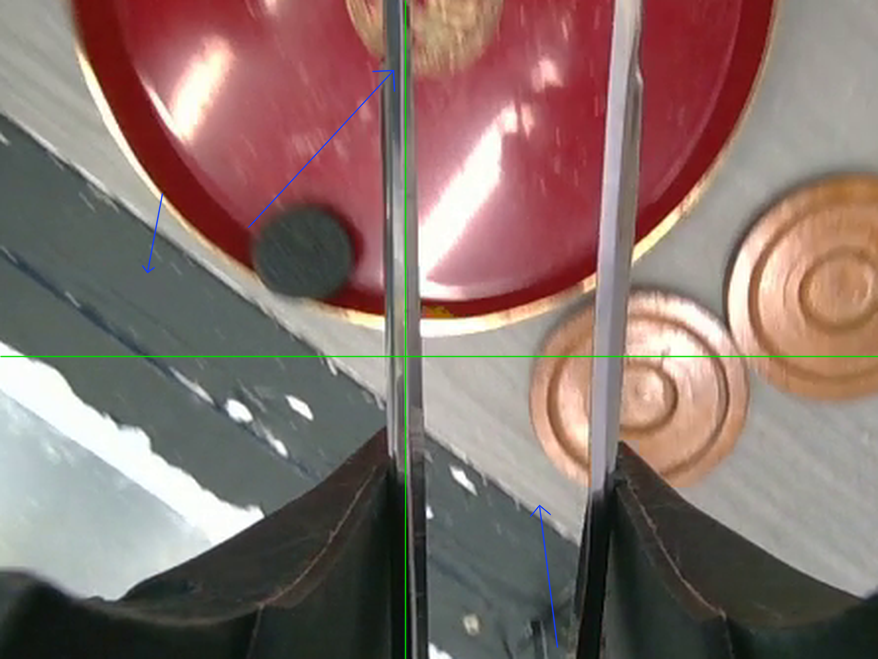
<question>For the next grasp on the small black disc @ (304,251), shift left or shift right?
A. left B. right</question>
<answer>A.</answer>
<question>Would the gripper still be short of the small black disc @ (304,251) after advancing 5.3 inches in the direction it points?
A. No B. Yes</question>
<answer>B.</answer>
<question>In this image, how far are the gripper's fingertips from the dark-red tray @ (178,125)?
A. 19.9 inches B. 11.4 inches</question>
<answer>B.</answer>
